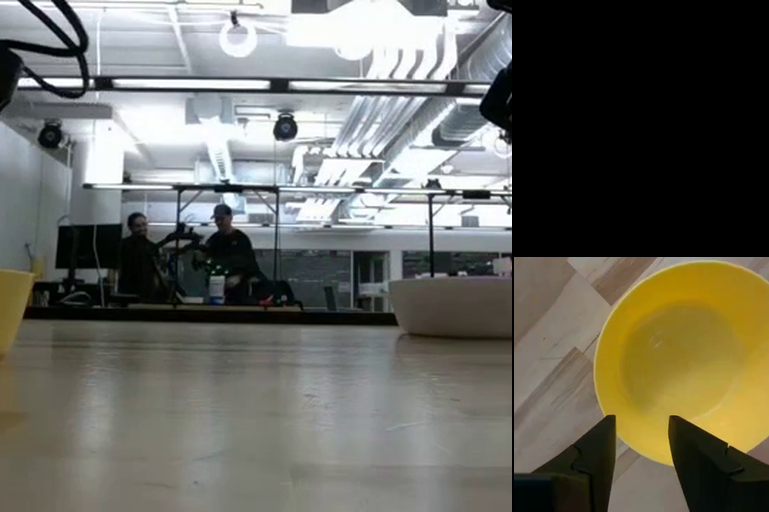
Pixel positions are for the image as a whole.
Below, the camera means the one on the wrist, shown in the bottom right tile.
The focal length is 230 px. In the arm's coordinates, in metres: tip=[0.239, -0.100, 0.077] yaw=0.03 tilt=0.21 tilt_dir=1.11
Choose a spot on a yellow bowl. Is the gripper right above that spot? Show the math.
Yellow bowl: at (698, 356)
Going straight down, the gripper lands at: (625, 398)
Error right in the picture ≈ 0.057 m
Error up in the picture ≈ 0.031 m
Picture right, in the arm's axes = (cos(yaw), sin(yaw)) = (cos(0.03), sin(0.03)) = (1.000, 0.030)
Picture up, in the arm's axes = (-sin(yaw), cos(yaw)) = (-0.030, 1.000)
Move = error right × picture right + error up × picture up = 0.057 × (1.000, 0.030) + 0.031 × (-0.030, 1.000) = (0.056, 0.033) m
Target = tip + move = (0.239, -0.100) + (0.056, 0.033) = (0.295, -0.067) m
Distance to move = √(0.056² + 0.033²) = 0.065 m
Lined up (within 0.02 m)? 0.065 ≥ 0.02, so no
